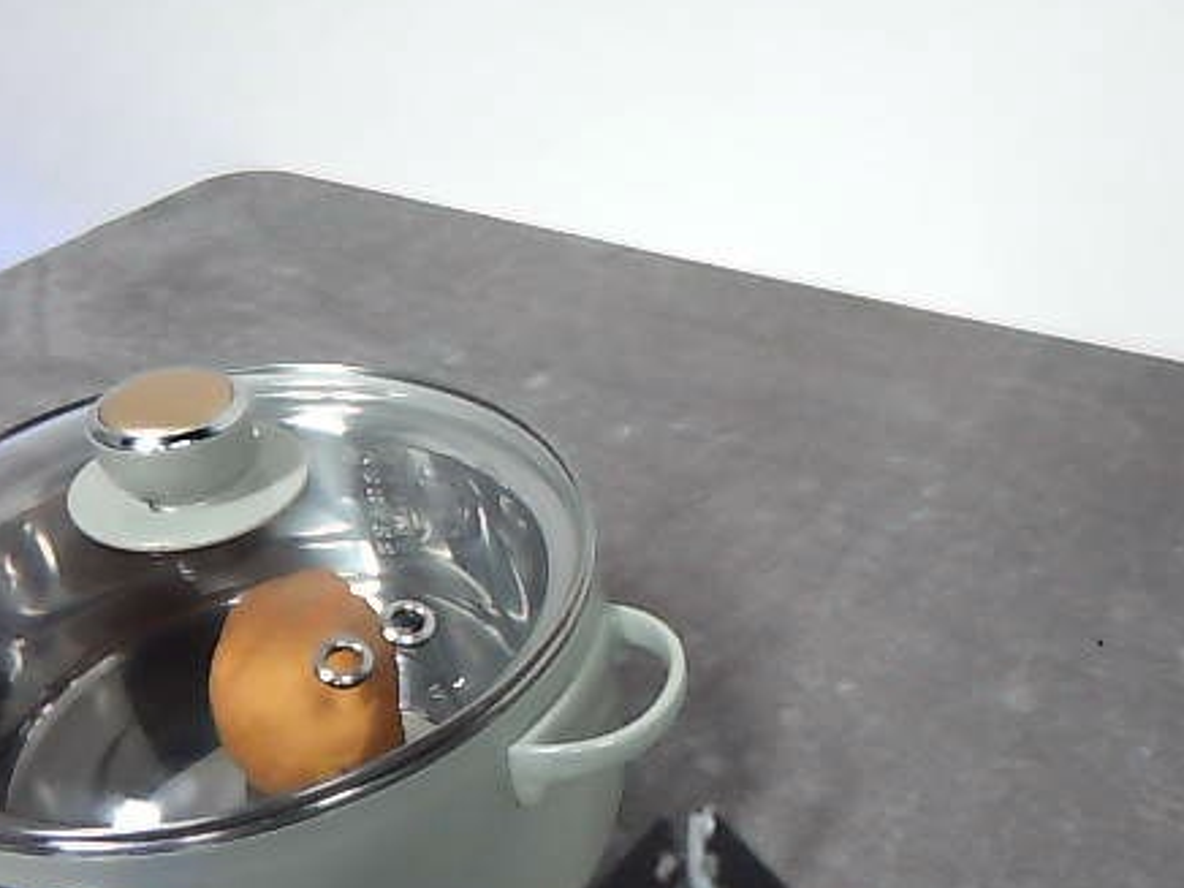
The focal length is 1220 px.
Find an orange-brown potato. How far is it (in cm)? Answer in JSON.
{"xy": [297, 731], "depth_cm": 39.7}
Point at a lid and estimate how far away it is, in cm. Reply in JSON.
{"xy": [12, 636], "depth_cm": 43.8}
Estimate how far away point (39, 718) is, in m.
0.45
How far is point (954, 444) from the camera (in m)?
0.69
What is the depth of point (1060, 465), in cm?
67.6
